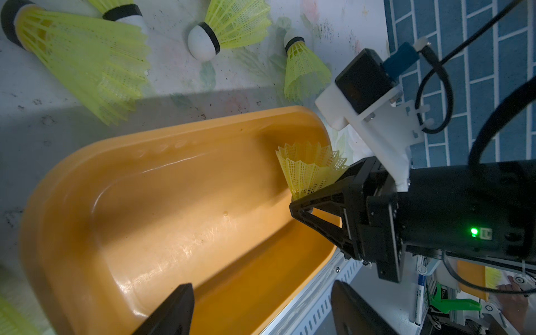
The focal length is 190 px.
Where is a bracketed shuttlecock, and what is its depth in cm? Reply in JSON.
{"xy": [313, 166], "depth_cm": 20.0}
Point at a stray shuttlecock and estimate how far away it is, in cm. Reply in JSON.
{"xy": [298, 81], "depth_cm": 23.6}
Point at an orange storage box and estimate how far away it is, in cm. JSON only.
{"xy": [160, 210], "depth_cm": 16.9}
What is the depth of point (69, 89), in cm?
11.6
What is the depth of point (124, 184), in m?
0.15
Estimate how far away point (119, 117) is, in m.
0.15
